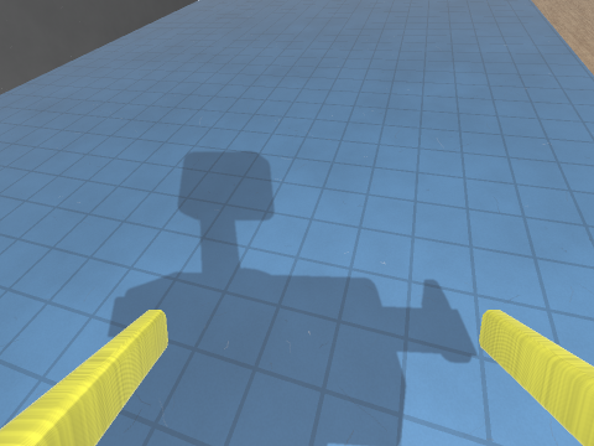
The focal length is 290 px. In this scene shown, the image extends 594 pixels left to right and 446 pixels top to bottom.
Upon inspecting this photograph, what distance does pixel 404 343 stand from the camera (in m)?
0.117

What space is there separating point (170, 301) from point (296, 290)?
0.061 metres

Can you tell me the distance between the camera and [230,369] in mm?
115

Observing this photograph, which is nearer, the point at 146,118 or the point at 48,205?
the point at 48,205

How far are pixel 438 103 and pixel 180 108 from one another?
0.234 metres

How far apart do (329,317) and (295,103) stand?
20.7 centimetres

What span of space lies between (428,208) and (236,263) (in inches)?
4.40

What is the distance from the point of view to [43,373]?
120mm

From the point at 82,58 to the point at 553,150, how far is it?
54.7 centimetres

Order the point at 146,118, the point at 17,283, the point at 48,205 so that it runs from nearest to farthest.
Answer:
the point at 17,283 < the point at 48,205 < the point at 146,118

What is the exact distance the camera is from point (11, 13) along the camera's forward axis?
20.25 inches

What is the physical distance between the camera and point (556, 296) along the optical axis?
12.5 cm

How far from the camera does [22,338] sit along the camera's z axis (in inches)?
5.18

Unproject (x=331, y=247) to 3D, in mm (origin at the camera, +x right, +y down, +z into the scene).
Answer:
(18, 13, 153)

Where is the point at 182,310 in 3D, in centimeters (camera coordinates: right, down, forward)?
(-5.3, 4.1, 13.5)

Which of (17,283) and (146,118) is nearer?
(17,283)

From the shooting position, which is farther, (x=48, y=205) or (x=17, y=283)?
(x=48, y=205)

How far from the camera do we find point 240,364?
0.381 ft

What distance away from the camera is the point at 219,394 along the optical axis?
0.109 m

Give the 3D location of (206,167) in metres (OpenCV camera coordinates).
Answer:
(-0.066, -0.039, 0.210)

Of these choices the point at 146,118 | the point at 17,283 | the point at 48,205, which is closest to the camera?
the point at 17,283

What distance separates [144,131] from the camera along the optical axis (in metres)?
0.254

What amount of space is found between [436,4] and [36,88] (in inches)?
22.31
